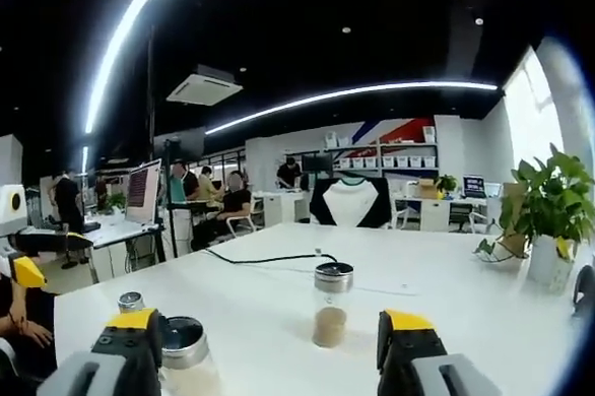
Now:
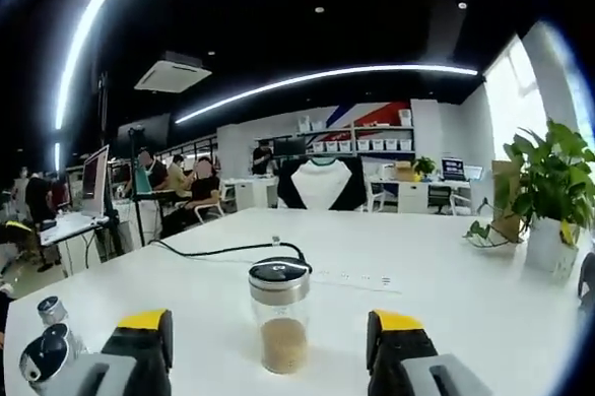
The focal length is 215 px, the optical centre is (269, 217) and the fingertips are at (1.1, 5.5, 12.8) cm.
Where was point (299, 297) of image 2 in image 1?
[345, 288]
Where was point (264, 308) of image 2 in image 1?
[321, 295]
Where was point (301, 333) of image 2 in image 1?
[344, 316]
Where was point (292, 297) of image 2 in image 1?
[342, 287]
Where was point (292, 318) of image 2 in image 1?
[337, 307]
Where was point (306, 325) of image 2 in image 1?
[347, 310]
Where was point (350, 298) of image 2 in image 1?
[372, 299]
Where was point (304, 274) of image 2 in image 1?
[351, 271]
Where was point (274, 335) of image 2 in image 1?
[327, 317]
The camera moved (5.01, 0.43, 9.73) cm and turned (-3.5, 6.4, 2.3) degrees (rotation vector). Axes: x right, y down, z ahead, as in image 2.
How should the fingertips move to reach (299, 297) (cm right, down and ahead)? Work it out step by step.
Match in image 1: (345, 288)
Lens distortion: too large to triangulate
Depth by eye ≈ 17.0 cm
Right of the camera ≈ 2.5 cm
Down from the camera ≈ 6.7 cm
From the fingertips = (right, down, depth) - fingertips = (2.5, 6.7, 17.0) - (1.1, 5.5, 12.8) = (1.4, 1.2, 4.2) cm
Between the fingers? no
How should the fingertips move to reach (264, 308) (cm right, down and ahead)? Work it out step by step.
Match in image 1: (321, 295)
Lens distortion: too large to triangulate
Depth by eye ≈ 17.5 cm
Right of the camera ≈ -0.4 cm
Down from the camera ≈ 7.9 cm
From the fingertips = (right, down, depth) - fingertips = (-0.4, 7.9, 17.5) - (1.1, 5.5, 12.8) = (-1.5, 2.4, 4.7) cm
Between the fingers? no
